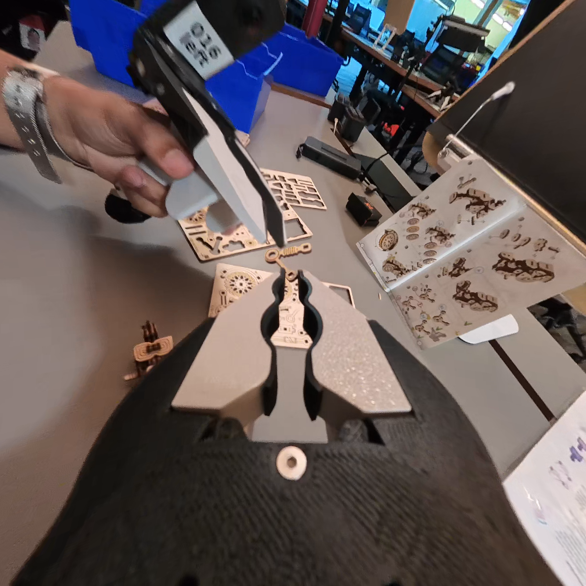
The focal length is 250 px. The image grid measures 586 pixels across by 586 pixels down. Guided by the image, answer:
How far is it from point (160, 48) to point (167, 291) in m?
0.17

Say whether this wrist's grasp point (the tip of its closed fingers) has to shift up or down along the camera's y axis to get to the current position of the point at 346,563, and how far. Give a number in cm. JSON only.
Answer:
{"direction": "down", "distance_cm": 5.7}

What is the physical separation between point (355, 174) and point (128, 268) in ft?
1.50

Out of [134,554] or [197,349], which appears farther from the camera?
[197,349]

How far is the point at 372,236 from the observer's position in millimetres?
346

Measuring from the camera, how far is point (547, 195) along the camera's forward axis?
0.25m

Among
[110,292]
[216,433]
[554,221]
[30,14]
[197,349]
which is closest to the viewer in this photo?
[216,433]

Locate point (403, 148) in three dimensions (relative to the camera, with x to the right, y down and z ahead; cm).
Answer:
(93.5, -122.2, 207.8)

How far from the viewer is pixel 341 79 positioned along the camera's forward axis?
12.347ft

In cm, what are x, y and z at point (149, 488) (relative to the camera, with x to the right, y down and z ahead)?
(-2.7, 3.7, 4.6)

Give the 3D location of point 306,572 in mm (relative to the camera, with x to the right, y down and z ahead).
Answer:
(2, 43, 38)

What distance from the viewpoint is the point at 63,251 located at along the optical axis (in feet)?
0.72

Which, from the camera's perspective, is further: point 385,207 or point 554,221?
point 385,207

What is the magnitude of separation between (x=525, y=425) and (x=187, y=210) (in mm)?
412

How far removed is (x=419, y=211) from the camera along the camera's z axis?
30.8 cm

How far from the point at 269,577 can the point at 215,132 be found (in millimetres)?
187

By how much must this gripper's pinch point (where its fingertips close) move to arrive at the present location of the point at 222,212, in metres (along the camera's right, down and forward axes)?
(-0.057, -0.050, 0.043)

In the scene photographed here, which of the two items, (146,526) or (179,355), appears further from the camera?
(179,355)

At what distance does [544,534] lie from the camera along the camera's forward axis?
0.21 meters

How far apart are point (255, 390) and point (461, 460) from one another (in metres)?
0.05

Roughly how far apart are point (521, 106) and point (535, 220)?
149 mm

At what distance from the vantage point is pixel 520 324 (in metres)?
0.41

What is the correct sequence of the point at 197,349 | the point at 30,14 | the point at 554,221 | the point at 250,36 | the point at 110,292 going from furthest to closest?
the point at 30,14
the point at 554,221
the point at 110,292
the point at 250,36
the point at 197,349

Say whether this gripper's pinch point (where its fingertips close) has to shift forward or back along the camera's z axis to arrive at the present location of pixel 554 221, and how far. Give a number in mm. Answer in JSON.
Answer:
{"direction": "forward", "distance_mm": 89}

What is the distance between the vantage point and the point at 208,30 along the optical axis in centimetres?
17.1

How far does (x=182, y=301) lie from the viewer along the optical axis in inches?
9.01

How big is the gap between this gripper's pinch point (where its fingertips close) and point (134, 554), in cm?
12.9
